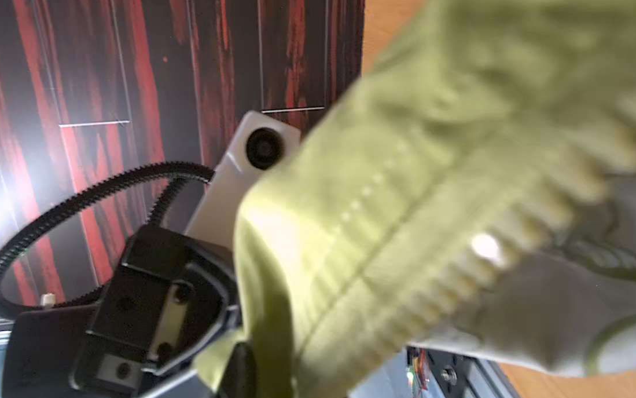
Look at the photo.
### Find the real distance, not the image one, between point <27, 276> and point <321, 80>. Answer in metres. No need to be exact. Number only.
0.65

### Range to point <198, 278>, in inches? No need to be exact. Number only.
7

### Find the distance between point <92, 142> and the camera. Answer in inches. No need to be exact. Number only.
24

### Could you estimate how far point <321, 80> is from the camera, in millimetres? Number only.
662

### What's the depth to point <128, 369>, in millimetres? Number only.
170

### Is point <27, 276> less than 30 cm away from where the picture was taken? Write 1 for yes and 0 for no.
0

